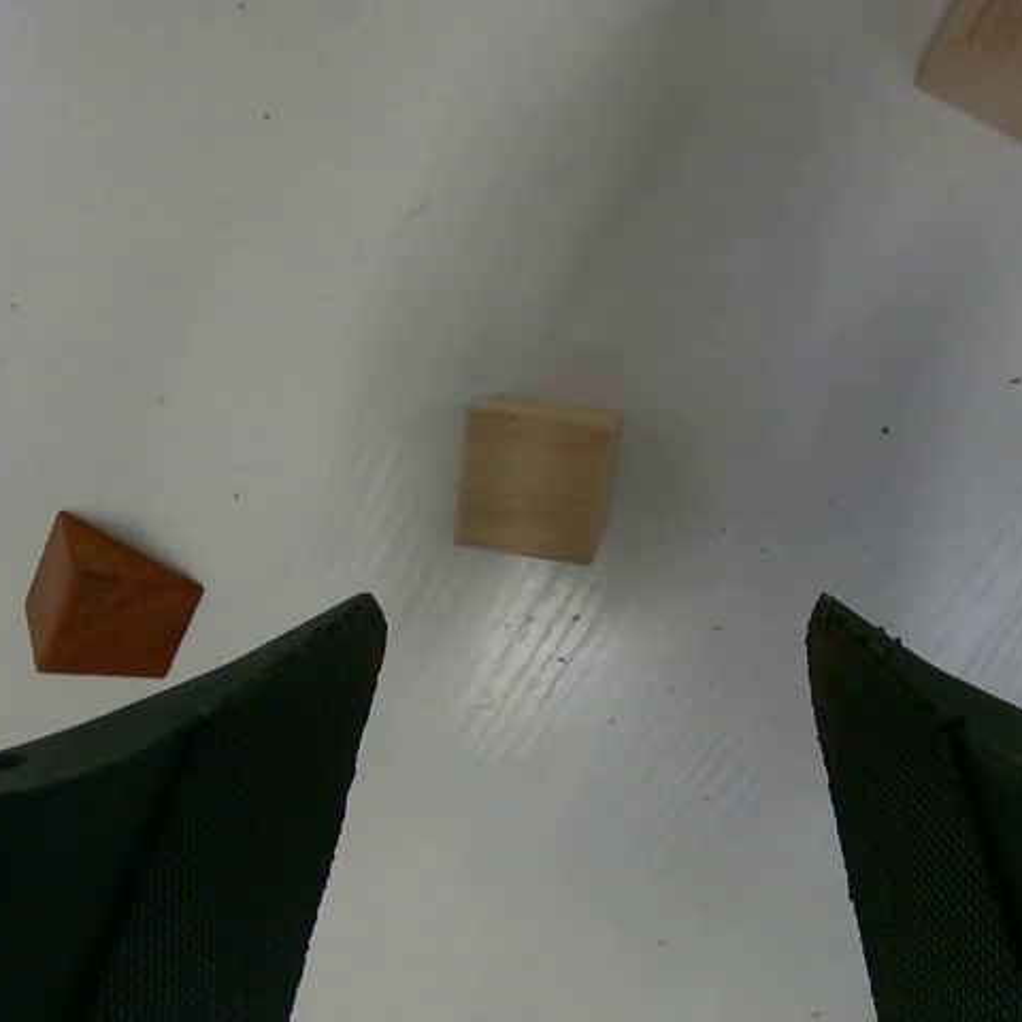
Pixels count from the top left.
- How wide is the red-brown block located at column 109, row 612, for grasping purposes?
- 3.7 centimeters
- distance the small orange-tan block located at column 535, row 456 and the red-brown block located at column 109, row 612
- 11.6 centimeters
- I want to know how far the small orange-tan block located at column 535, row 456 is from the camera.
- 16.8 centimeters
